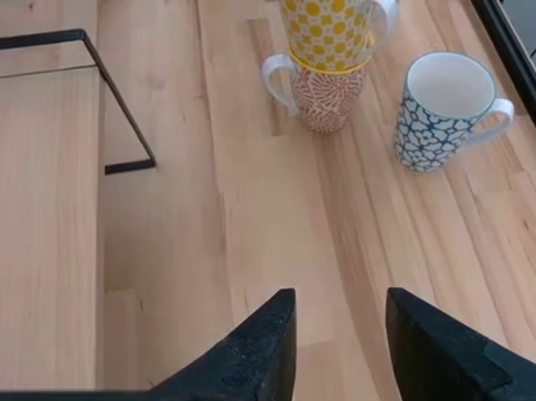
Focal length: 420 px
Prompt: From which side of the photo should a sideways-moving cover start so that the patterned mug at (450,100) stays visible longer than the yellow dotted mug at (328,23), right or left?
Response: left

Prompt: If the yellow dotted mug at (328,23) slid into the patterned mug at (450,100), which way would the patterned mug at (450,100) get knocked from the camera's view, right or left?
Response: right

